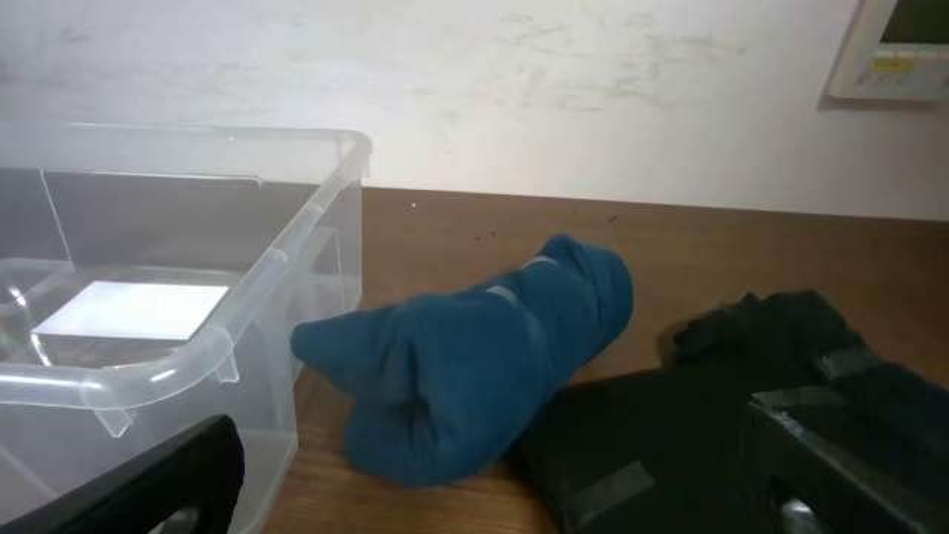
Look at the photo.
(1) Is more or less of the grey strip @ x=627, y=481 found on the photo's left half than on its right half?
Solution: less
(2) Panning which way, right or left, would be a mistake if you want the grey strip @ x=627, y=481 centred in the shot?
Solution: left
